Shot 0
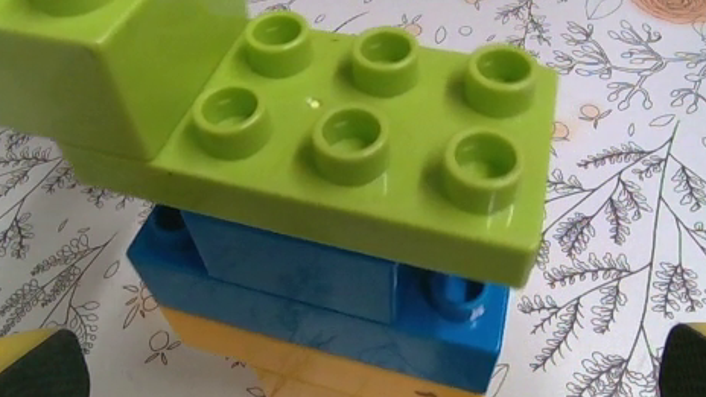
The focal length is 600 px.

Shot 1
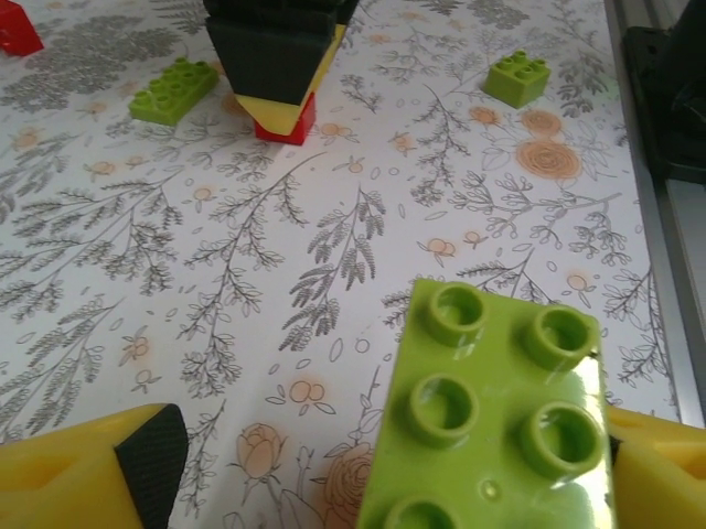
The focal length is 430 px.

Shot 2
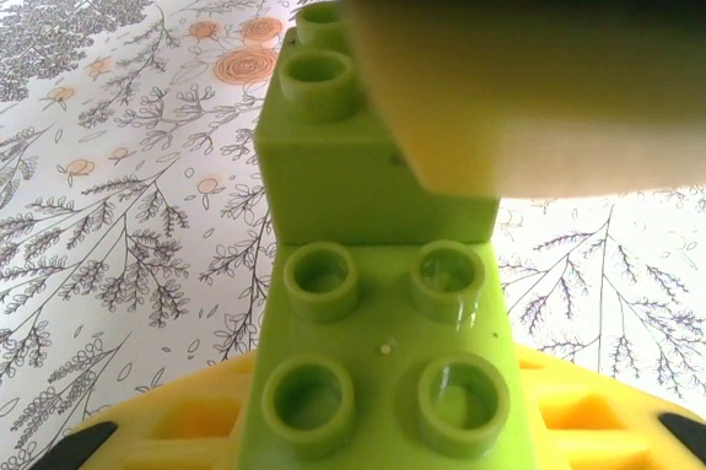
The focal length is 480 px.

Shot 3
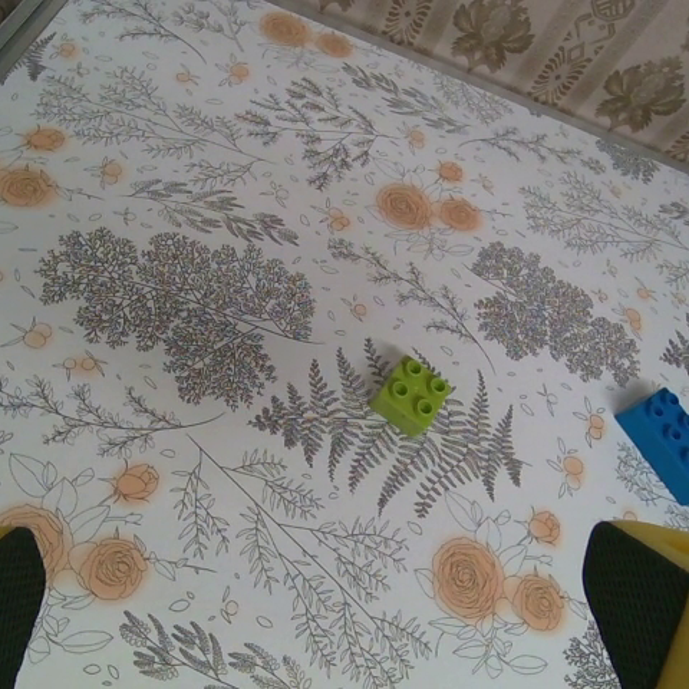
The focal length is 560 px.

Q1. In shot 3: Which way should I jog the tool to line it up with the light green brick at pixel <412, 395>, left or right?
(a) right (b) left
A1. a

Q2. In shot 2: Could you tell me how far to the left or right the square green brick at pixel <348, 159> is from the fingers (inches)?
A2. 0.2 in to the left

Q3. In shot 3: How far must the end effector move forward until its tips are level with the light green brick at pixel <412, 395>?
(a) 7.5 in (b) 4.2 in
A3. a

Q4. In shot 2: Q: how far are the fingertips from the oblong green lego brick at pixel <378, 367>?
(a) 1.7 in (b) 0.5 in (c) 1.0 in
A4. a

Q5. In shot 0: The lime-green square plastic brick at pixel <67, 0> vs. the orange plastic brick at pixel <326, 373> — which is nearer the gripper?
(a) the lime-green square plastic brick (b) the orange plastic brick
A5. b

